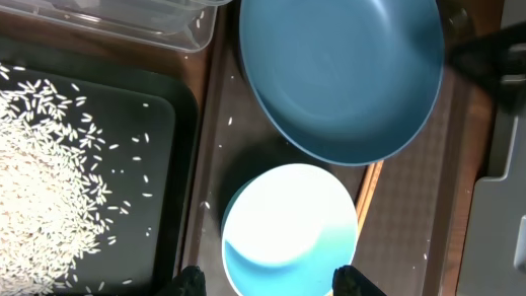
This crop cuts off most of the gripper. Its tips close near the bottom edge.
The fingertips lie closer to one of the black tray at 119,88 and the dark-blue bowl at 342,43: the black tray.
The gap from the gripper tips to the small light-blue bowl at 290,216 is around 20.9 cm.
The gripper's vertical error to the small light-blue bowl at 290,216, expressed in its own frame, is 10.2 cm down.
